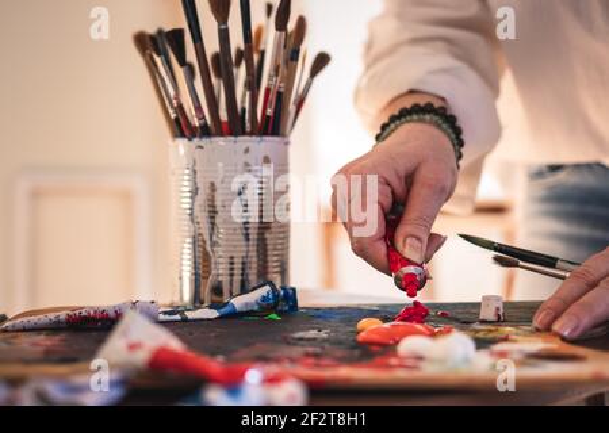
Prompt: Less than 60 cm from the camera: is that where the paintbrush near 523,253 is?
A: Yes B: No
Response: B

Prompt: Depth reading at the beaded bracelet?
A: 105.8 cm B: 59.1 cm
Response: A

Prompt: How far away from the viewer does the red paint tube near 402,264 sit?
A: 24.5 cm B: 91.3 cm C: 47.3 cm D: 176.1 cm
Response: B

Prompt: Is it the metal brush holder or pixel 399,11 that's farther from the camera?
A: pixel 399,11 B: the metal brush holder
Response: A

Prompt: Camera-to-pixel 173,56 range?
A: 105.2 cm B: 181.2 cm
Response: A

Prompt: How far off is pixel 531,3 from whoever took this picture?
A: 287.5 cm B: 180.0 cm C: 459.0 cm D: 112.8 cm
Response: D

Prompt: If I drew a straight line from the metal brush holder near 228,217 to the red paint tube near 402,264, how long would it be?
A: 9.6 cm B: 16.7 cm
Response: B

